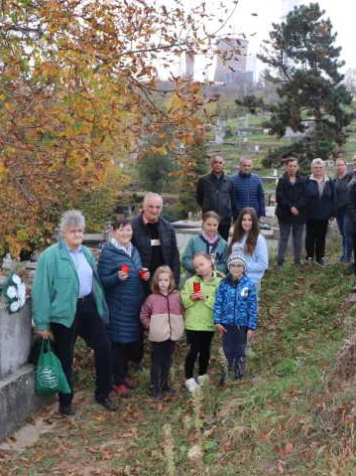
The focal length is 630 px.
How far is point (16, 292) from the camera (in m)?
5.715
